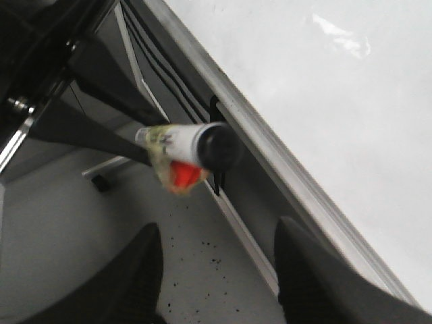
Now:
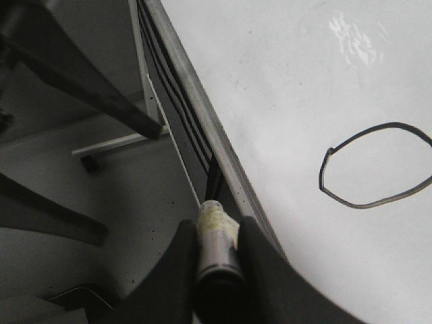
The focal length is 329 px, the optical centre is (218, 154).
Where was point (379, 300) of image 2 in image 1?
[377, 144]
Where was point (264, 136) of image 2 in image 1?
[247, 44]
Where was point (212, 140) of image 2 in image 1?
[201, 68]
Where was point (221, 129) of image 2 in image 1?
[208, 56]
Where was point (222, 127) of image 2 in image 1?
[208, 54]
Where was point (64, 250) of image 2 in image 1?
[87, 270]
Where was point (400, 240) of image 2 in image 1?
[385, 80]
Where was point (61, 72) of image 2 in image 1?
moved
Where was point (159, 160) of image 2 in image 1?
hidden
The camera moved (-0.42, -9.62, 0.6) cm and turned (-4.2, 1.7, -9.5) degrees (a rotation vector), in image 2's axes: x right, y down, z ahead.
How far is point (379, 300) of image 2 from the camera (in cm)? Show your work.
Match in image 1: (377, 144)
Lens distortion: small
Without the rotation = (377, 144) rotated by (4.2, -1.7, 9.5) degrees = (367, 146)
Disparity in y = 146 - 300 = -154 px
Pixels from centre = 146 - 154 = -8 px
Depth = (focal length × move down - pixels from centre × move ahead) / disparity = (329 × (-9.62) - (-8) × 0.6) / (-154) = (-3164.98 - (-4.8)) / (-154) = -3160.18 / (-154) = 20.5 cm
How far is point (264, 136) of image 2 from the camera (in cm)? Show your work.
Match in image 1: (247, 44)
Lens distortion: small
Without the rotation = (247, 44) rotated by (4.2, -1.7, 9.5) degrees = (258, 23)
Disparity in y = 23 - 136 = -113 px
Pixels from centre = 23 - 154 = -131 px
Depth = (focal length × move down - pixels from centre × move ahead) / disparity = (329 × (-9.62) - (-131) × 0.6) / (-113) = (-3164.98 - (-78.6)) / (-113) = -3086.38 / (-113) = 27.3 cm
